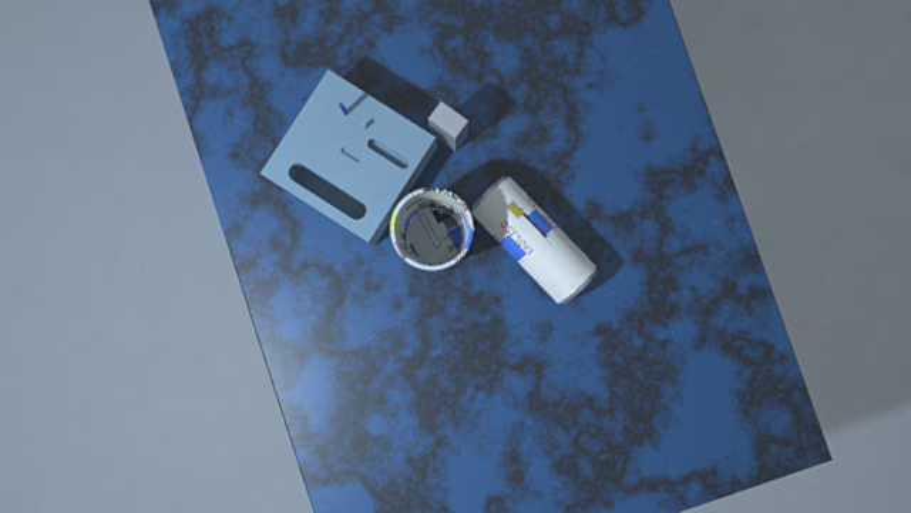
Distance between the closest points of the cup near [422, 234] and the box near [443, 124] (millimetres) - 54 mm
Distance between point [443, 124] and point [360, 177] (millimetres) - 95 mm
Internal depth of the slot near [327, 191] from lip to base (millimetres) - 31 mm
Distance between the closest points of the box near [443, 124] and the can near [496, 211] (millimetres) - 55 mm
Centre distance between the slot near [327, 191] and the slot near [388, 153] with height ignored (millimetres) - 69 mm
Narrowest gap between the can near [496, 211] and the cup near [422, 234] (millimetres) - 9 mm
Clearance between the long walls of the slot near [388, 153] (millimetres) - 10 mm
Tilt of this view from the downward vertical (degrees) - 3 degrees
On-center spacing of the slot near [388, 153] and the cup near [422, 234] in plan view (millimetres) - 88 mm
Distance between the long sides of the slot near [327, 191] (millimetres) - 19 mm
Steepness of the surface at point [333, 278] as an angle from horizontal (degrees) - 0 degrees
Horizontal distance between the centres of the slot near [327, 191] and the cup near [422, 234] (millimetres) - 110 mm
